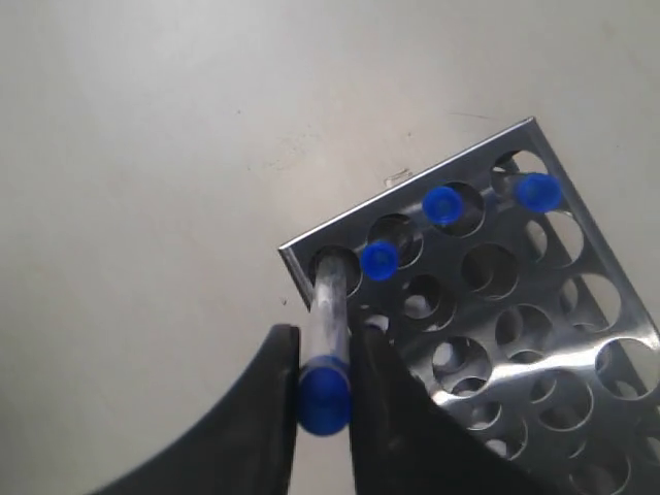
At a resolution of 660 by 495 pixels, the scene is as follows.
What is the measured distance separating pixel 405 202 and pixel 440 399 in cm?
7.3

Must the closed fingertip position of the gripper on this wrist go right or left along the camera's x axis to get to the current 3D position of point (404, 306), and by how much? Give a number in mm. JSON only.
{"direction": "right", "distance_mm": 29}

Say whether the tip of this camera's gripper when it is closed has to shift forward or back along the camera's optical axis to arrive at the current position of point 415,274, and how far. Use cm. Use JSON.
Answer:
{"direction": "forward", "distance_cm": 6.9}

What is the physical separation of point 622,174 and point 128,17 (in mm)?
288

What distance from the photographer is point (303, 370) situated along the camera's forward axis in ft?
0.35

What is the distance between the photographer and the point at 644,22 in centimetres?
27.8

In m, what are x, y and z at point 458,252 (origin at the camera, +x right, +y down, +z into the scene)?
(0.048, 0.009, 0.189)

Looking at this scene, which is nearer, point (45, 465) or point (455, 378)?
point (455, 378)

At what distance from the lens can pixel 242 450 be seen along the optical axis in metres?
0.07

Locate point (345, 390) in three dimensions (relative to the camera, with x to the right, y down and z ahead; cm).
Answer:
(0.4, 3.4, 10.5)

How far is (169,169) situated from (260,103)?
0.06 metres

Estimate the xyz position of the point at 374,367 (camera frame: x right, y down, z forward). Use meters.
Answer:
(0.009, 0.026, 0.094)

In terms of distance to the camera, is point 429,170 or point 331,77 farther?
point 331,77

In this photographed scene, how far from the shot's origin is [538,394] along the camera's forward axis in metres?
0.18

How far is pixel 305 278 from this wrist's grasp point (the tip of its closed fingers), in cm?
7.2

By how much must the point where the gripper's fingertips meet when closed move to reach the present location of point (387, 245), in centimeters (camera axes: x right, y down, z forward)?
(1.9, -2.6, 3.9)

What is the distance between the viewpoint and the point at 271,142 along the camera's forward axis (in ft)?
0.93

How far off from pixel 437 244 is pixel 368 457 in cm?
11.1

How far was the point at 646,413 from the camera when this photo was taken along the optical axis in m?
0.18

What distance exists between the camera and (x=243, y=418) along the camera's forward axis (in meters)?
0.08

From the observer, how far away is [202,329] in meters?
0.28

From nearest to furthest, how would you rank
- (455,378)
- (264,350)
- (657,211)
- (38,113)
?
(264,350) → (455,378) → (657,211) → (38,113)

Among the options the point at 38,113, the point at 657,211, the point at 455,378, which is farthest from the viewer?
the point at 38,113

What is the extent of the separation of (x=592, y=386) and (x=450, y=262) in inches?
2.56

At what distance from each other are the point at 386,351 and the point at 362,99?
205mm

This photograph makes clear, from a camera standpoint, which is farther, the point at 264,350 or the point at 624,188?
the point at 624,188

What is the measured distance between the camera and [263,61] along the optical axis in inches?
11.39
